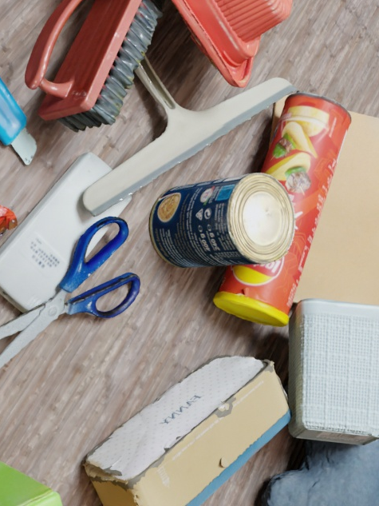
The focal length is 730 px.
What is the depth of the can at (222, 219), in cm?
62.6
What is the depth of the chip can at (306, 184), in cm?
69.1
